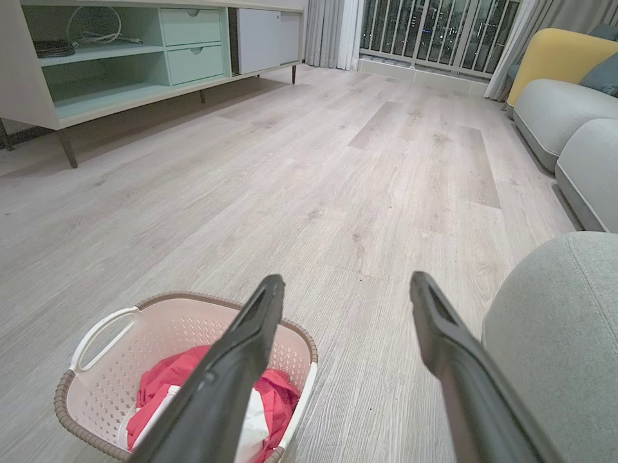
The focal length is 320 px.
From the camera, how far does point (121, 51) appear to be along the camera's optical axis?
121.9 cm

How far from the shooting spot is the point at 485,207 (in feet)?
3.971

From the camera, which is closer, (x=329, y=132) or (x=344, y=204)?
(x=344, y=204)

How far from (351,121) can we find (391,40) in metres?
2.287

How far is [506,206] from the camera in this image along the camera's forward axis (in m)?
1.235

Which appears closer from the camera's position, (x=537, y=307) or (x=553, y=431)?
(x=553, y=431)

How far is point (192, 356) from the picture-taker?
0.566m

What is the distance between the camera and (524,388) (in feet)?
1.183

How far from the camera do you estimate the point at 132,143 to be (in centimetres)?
144.2

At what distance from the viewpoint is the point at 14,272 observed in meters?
0.791

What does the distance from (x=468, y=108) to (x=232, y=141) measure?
2211 mm

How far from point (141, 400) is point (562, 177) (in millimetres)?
1672

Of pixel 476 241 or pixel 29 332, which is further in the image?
pixel 476 241

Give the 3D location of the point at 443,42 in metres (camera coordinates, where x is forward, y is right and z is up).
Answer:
(3.455, 1.509, 2.131)

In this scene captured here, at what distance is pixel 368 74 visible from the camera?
3701 mm

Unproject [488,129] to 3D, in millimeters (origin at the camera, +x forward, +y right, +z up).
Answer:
(2211, 1310, 743)

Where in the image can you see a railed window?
[434, 32]

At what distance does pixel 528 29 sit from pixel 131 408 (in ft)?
13.630
